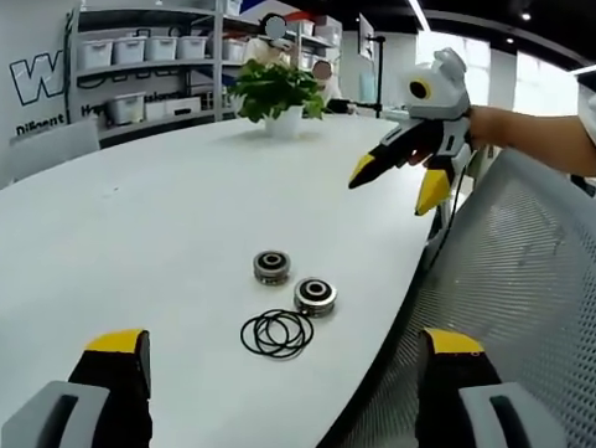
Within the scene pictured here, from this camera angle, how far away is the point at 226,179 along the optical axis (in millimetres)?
556

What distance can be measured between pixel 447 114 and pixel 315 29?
458.5 centimetres

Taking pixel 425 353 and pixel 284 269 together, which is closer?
pixel 425 353

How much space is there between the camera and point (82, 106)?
65.59 inches

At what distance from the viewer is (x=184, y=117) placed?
2.161 m

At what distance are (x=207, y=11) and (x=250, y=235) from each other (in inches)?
105.10

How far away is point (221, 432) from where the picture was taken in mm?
137

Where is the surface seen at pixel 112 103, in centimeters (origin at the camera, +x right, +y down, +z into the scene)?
(-168.2, -107.0, 174.2)

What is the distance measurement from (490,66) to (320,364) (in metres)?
6.003

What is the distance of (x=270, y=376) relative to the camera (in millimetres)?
185

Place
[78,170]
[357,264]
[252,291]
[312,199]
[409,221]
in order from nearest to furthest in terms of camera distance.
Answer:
[252,291], [357,264], [409,221], [312,199], [78,170]

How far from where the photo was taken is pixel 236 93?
33.56 inches

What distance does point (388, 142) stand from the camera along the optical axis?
0.982 feet

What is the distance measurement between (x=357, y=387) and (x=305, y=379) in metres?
0.043

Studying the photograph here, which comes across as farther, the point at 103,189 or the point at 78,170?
the point at 78,170

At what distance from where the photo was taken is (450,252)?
0.979 ft

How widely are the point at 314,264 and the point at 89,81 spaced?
2706 mm

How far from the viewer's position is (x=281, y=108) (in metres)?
0.857

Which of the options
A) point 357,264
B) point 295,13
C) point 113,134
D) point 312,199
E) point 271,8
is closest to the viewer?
point 357,264

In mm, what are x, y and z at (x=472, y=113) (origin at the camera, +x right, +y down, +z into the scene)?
(216, -133, 248)

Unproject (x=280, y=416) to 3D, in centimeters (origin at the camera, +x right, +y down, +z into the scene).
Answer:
(-1.2, 14.2, 15.5)

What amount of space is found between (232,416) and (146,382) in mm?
114

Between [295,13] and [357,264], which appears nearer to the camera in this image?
[357,264]
